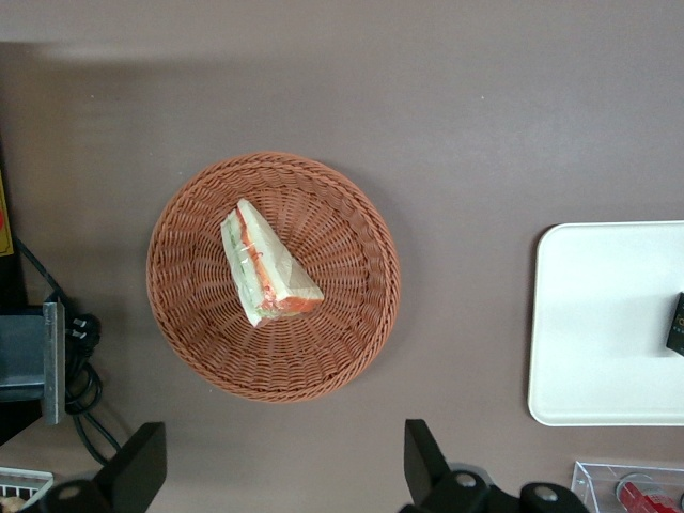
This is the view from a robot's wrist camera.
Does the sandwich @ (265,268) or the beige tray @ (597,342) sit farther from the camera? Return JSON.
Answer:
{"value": "beige tray"}
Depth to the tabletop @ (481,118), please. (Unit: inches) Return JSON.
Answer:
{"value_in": 18.9}
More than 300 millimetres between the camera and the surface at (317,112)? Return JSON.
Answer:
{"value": true}
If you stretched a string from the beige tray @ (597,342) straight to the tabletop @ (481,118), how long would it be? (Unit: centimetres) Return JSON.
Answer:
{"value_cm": 31.6}
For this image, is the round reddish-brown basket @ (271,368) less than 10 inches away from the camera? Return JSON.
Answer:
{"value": false}
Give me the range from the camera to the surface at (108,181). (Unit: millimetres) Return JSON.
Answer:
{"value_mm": 516}
